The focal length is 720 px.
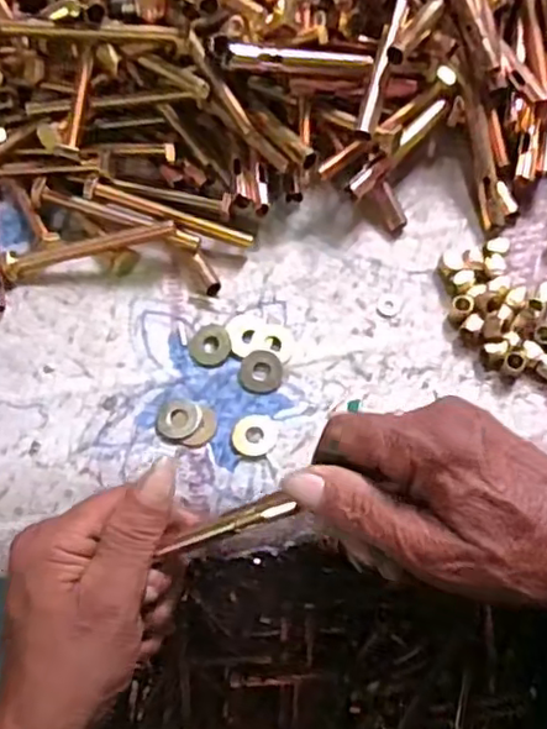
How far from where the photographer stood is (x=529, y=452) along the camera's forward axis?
0.908ft

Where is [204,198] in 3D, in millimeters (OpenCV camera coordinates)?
(-42, -99, 447)

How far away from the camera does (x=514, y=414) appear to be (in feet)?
1.288

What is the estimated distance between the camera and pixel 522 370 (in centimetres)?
40.2

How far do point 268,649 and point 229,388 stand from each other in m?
0.328

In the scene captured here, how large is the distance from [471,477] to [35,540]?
178mm

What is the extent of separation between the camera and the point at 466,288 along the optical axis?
420 millimetres

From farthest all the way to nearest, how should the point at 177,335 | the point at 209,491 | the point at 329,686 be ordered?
the point at 329,686 > the point at 177,335 > the point at 209,491

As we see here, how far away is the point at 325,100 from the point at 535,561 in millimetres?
299

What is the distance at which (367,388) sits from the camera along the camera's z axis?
1.337ft

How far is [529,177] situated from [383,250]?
9.4cm

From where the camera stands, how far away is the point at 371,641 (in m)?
0.620

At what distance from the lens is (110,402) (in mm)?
409

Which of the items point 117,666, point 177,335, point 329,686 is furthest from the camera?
point 329,686

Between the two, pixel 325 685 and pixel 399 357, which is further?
pixel 325 685

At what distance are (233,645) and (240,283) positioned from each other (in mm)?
372

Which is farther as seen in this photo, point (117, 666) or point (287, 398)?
point (287, 398)

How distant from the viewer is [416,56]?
0.450m

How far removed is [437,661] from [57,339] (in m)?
0.442

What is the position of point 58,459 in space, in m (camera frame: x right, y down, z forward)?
(-0.119, 0.053, 0.397)

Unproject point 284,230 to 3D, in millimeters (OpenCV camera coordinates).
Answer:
(7, -81, 454)

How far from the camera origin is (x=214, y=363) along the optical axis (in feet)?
1.371

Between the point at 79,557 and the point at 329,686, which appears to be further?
the point at 329,686
